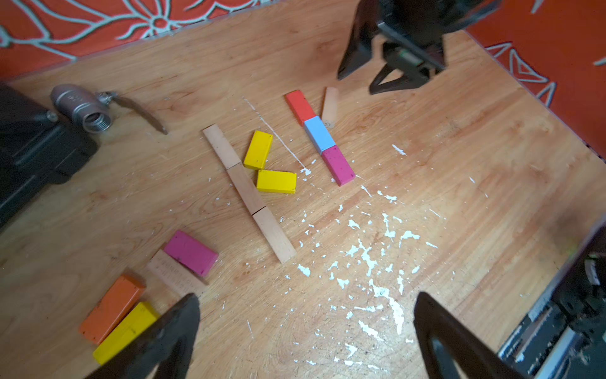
Which side of the gripper, from the camera's view, would an incorrect description put the magenta block at 196,257 on, left or right?
(A) left (B) right

B

To drop the orange block at 125,292 out of the shot soonest, which way should the camera pan, left or right?
(A) right (B) left

A

If this photo were flipped horizontally, which side would the magenta block at 196,257 be on, left or right?
(A) left (B) right

B

